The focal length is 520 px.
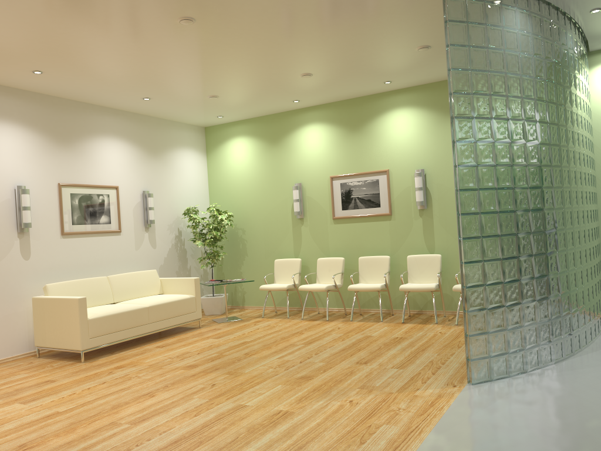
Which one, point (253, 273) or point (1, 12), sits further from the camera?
point (253, 273)

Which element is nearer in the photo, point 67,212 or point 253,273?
point 67,212

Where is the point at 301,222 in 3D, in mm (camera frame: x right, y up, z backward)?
(24, 54, -8664)

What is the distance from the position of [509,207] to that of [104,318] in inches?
183

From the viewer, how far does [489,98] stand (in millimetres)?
4408

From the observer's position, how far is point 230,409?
4.04m

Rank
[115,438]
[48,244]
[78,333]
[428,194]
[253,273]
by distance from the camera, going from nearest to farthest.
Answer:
[115,438]
[78,333]
[48,244]
[428,194]
[253,273]

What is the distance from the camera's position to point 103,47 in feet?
17.5

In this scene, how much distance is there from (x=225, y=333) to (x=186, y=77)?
3416mm

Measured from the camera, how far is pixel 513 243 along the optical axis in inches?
177

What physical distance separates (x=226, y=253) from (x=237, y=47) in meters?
4.61

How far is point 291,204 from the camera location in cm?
876

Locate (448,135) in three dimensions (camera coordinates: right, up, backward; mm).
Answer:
(2113, 1276, -7420)

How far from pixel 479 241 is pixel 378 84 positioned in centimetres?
379

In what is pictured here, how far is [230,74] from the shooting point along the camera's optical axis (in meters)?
6.54

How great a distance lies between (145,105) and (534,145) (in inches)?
218

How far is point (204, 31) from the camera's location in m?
5.09

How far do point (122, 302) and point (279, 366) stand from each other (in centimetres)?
302

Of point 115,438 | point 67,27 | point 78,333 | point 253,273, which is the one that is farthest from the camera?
point 253,273

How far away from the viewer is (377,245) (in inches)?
315

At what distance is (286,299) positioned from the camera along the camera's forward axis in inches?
349

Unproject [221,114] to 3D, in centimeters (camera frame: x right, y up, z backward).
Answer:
(-132, 185, -871)

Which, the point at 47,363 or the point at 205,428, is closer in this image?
the point at 205,428
